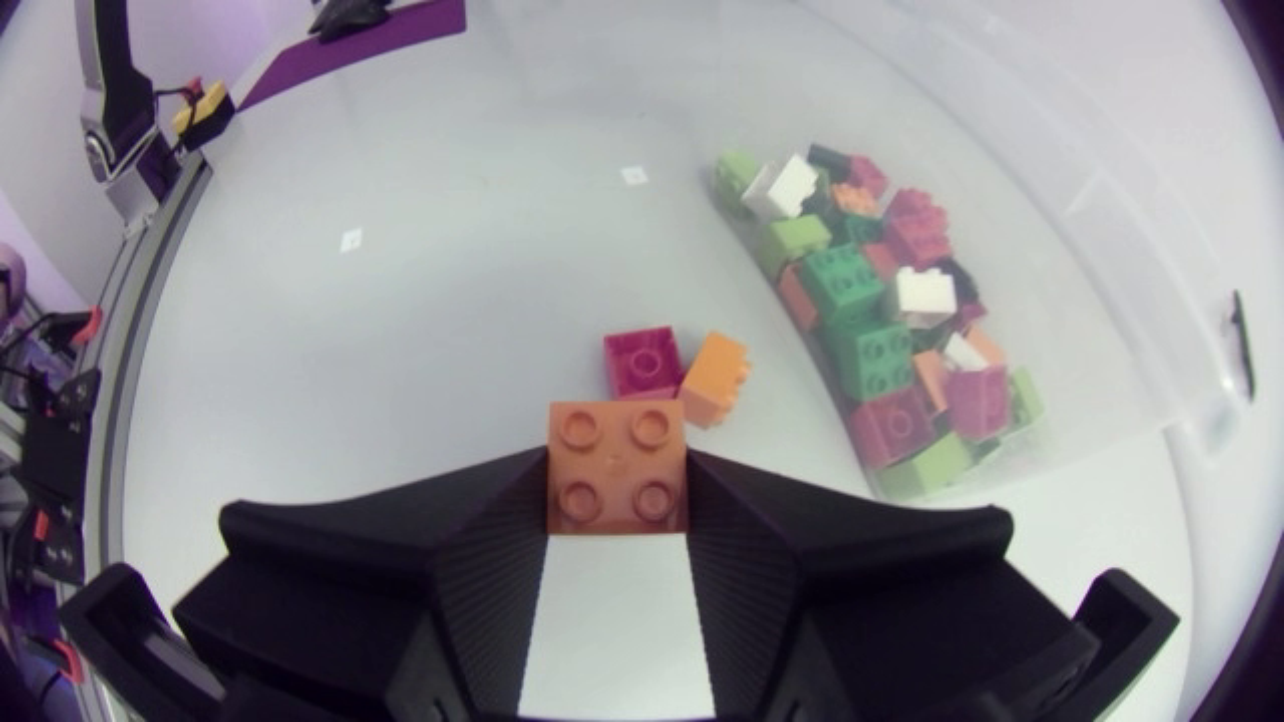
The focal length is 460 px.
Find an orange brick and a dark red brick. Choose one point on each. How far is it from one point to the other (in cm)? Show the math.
Orange brick: pixel (616, 466), depth ≈ 9.4 cm
Dark red brick: pixel (643, 362), depth ≈ 20.4 cm
Difference across the image ≈ 1.9 cm
Depth difference = 20.4 − 9.4 = 11.0 cm
Total distance = √(difference across the image² + depth difference²) = √(1.9² + 11.0²) = 11.2 cm
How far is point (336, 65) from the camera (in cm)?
43.6
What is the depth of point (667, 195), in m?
0.290
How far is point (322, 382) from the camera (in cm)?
20.9
